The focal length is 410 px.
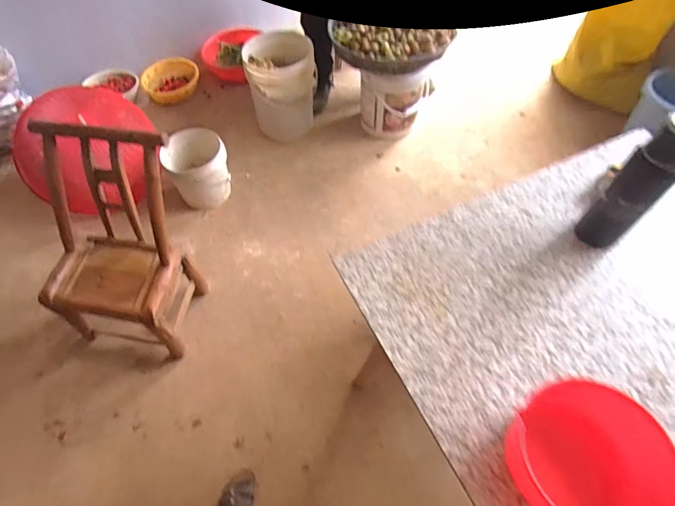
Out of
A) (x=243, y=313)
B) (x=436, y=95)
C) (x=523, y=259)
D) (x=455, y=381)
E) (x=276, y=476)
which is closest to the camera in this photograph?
(x=455, y=381)

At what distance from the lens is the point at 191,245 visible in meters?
1.59

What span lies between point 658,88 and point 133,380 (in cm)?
211.4

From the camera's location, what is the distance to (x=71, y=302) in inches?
45.68

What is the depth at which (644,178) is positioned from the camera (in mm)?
698

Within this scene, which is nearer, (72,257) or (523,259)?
(523,259)

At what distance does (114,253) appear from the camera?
47.77 inches

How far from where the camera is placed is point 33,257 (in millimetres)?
1587

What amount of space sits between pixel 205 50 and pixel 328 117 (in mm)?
799

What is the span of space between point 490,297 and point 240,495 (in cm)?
84.3

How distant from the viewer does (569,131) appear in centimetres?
185.1

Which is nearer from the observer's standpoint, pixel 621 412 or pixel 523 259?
pixel 621 412

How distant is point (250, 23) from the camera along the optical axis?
90.28 inches

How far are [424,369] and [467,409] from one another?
0.282 feet

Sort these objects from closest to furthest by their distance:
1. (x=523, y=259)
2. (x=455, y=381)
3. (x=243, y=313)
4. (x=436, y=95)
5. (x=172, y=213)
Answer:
(x=455, y=381) → (x=523, y=259) → (x=243, y=313) → (x=172, y=213) → (x=436, y=95)

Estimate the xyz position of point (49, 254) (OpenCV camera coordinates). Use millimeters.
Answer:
(-1180, 7, 1601)

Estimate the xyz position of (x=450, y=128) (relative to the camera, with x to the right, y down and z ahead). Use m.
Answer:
(0.505, -0.564, 1.917)

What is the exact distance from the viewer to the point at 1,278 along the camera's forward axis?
1501 millimetres

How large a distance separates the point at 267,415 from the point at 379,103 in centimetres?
127.2

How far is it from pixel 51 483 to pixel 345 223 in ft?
4.12

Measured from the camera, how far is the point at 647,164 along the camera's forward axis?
0.69 m

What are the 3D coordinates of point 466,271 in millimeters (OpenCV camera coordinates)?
(242, 34, 805)

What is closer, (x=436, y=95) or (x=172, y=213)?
(x=172, y=213)
